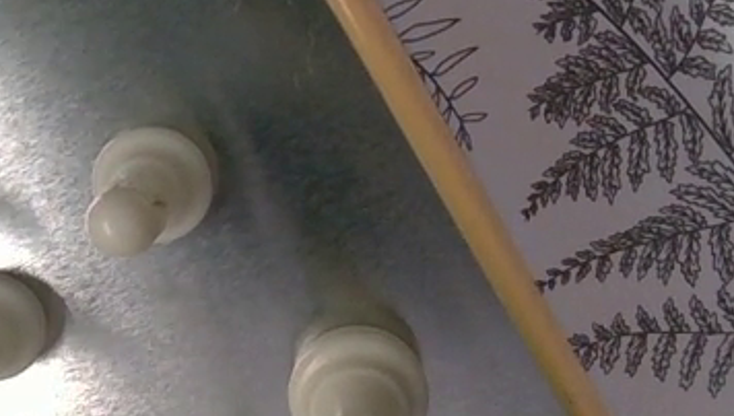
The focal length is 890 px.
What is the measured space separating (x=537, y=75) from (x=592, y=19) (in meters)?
0.010

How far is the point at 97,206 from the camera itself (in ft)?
0.357

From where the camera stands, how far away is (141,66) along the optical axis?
0.390 feet

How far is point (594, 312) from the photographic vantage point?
135mm

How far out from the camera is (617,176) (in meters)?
0.129

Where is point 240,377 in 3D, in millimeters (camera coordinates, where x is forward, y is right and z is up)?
(132, -19, -25)

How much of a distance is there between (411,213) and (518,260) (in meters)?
0.018

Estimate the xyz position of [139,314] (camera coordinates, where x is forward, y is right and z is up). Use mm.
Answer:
(128, -34, -16)

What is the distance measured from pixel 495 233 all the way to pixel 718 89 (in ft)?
0.121

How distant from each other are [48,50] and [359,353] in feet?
0.195

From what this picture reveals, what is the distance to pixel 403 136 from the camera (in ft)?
0.405

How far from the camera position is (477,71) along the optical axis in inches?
4.89

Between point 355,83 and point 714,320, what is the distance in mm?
65

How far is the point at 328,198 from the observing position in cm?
12.6

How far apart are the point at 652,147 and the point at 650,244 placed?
15 mm

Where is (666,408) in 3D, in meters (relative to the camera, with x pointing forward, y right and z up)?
(0.140, 0.046, -0.031)

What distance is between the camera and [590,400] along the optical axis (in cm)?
13.7

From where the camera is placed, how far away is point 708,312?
0.135 metres
